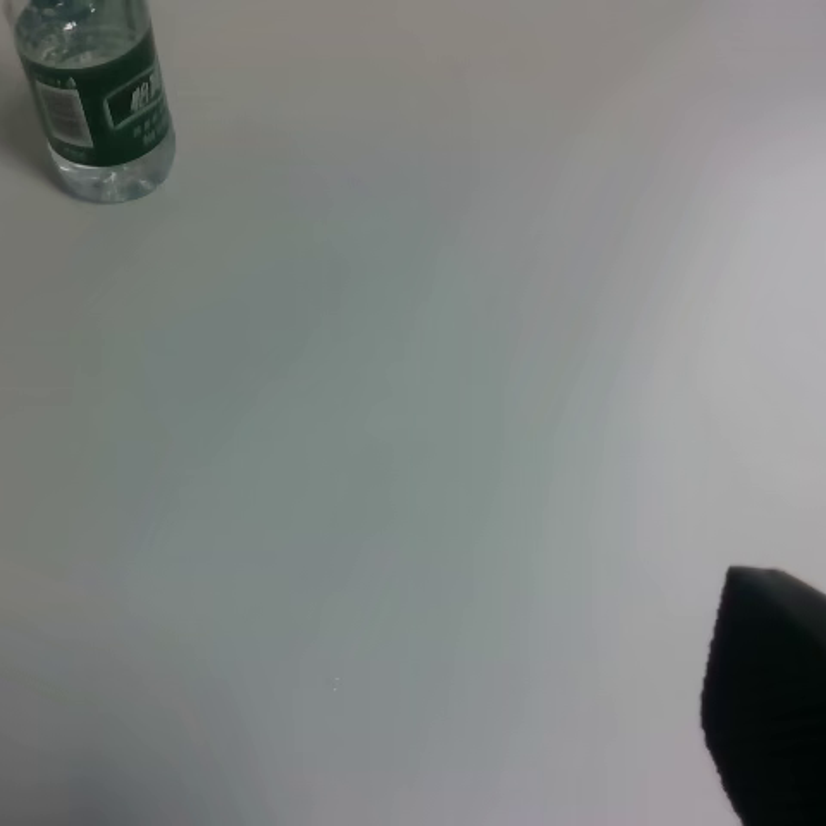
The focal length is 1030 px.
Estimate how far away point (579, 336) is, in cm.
42.3
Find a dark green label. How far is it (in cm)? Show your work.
Pixel: (104, 112)
Endpoints: (41, 117), (162, 91)
Apparent size = √((162 - 41)² + (117 - 91)²) = 124 px
Physical size ≈ 5.4 cm
Depth = focal length · physical size / apparent size = 1030 · 5.4 / 124 = 44.9 cm
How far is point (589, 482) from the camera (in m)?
0.381
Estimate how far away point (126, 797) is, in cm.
32.3
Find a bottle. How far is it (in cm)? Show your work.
Pixel: (88, 50)
Endpoints: (37, 107), (160, 80)
Apparent size = √((160 - 37)² + (107 - 80)²) = 126 px
Physical size ≈ 5.5 cm
Depth = focal length · physical size / apparent size = 1030 · 5.5 / 126 = 45.0 cm
